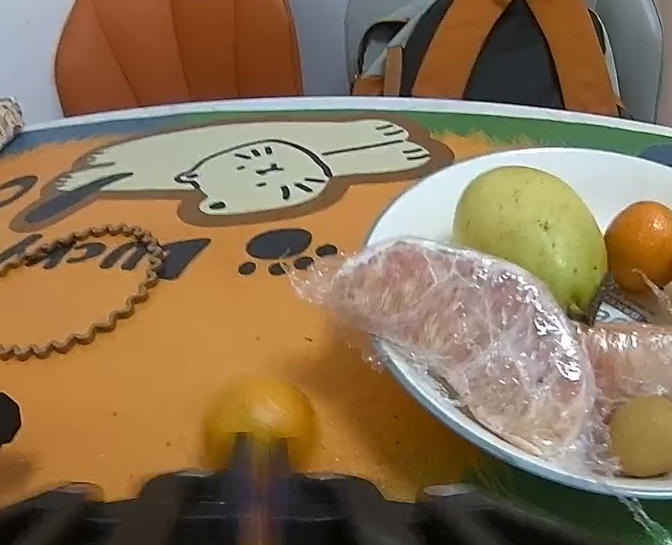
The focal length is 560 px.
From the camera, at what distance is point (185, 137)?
0.48 m

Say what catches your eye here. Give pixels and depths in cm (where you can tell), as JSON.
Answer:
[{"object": "mandarin", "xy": [260, 422], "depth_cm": 14.3}, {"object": "orange chair", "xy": [175, 30], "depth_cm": 100.2}, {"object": "backpack", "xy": [511, 38], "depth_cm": 63.9}, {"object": "white bowl", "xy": [446, 193]}]

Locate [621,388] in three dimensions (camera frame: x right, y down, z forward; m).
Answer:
(0.092, 0.035, 0.159)

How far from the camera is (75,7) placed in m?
0.95

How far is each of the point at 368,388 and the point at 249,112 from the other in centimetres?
35.6

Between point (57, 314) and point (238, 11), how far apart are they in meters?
0.85

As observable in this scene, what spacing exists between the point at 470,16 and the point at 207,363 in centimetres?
61.7

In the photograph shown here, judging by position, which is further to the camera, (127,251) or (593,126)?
(593,126)

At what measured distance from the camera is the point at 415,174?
0.36m

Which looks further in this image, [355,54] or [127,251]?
[355,54]

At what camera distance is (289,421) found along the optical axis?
0.15 metres

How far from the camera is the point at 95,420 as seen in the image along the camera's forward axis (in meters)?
0.22

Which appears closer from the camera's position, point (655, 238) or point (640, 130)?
point (655, 238)

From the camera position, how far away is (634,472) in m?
0.14

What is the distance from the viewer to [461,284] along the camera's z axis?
0.18 meters

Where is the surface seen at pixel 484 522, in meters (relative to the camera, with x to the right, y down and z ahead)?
(0.024, 0.039, 0.079)

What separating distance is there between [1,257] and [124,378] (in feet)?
0.65

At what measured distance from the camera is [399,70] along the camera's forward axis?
68.1 centimetres
